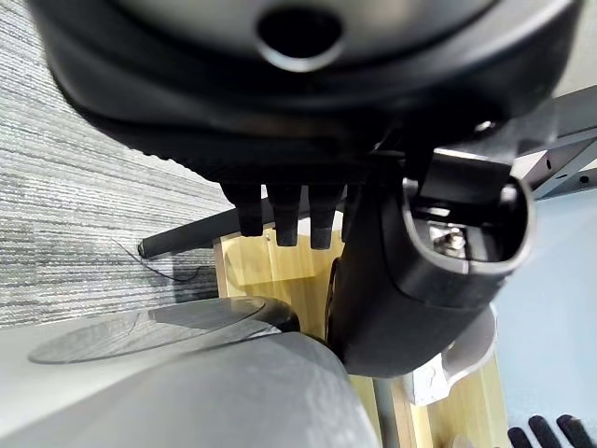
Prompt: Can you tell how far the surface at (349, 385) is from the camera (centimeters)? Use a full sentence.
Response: Looking through the camera, the surface at (349, 385) is about 9.6 centimeters away.

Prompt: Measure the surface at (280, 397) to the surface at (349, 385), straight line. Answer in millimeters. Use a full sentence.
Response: The actual distance between the surface at (280, 397) and the surface at (349, 385) is close to 25 millimeters.

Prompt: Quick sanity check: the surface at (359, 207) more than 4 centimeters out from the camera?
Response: yes

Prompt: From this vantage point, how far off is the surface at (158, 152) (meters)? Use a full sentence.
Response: Looking through the camera, the surface at (158, 152) is about 0.062 meters away.

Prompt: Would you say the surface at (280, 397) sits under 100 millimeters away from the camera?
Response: yes

